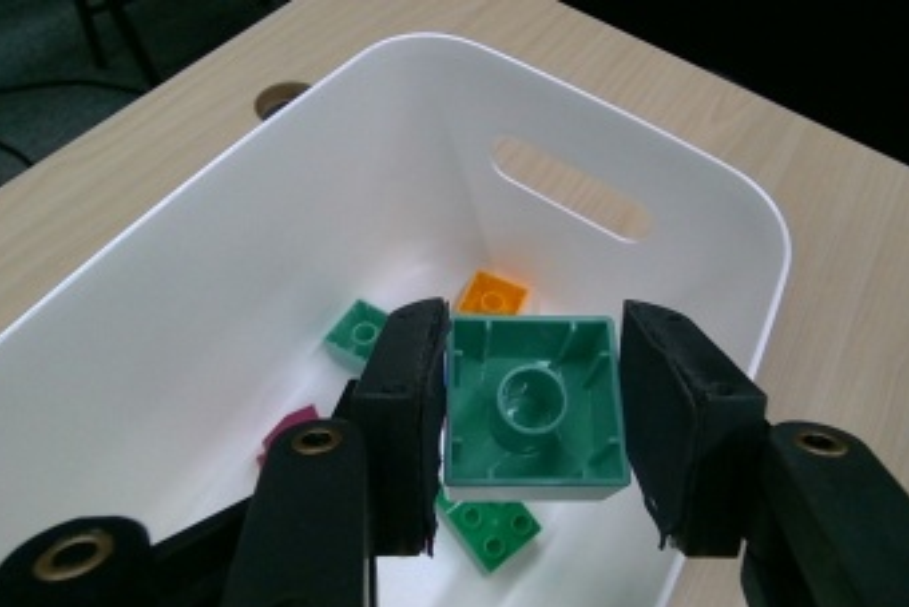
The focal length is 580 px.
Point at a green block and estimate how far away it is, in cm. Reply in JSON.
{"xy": [536, 421], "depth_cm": 9.7}
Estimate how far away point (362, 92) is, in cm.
23.6
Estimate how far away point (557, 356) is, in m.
0.101
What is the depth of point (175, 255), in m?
0.196
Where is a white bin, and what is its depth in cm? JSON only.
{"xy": [102, 418], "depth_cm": 20.0}
